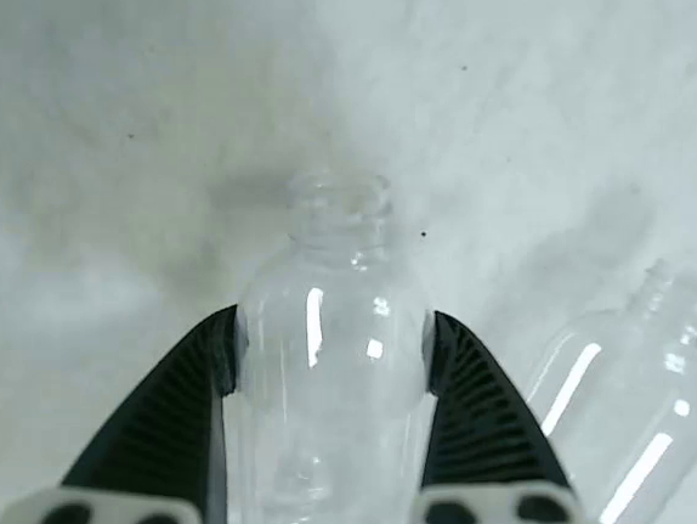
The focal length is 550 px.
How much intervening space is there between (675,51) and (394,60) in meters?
0.070

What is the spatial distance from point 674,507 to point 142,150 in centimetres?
19.4

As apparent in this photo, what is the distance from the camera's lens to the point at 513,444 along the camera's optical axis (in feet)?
0.302

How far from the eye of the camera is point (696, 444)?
0.561 feet

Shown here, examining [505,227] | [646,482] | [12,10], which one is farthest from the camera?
[646,482]

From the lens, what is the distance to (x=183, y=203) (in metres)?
0.124

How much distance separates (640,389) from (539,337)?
0.038 m

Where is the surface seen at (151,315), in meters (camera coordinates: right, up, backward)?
(-0.047, -0.013, -0.131)

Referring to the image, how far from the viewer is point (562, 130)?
13.3 cm

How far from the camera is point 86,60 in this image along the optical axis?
11.3cm

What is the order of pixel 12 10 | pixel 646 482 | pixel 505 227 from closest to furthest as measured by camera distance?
pixel 12 10
pixel 505 227
pixel 646 482

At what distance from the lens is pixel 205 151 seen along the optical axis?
0.401 ft

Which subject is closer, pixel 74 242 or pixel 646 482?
pixel 74 242

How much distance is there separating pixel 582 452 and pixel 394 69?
0.406 feet

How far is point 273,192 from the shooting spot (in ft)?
0.417

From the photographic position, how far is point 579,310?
14.9 centimetres

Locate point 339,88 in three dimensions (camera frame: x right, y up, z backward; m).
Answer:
(-0.002, 0.039, -0.123)

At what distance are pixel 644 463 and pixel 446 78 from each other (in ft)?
0.436

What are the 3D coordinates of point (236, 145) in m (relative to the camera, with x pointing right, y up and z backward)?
(-0.025, 0.026, -0.123)

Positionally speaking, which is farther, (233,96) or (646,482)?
(646,482)

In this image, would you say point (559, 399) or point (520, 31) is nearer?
point (520, 31)

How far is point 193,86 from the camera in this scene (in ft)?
0.388
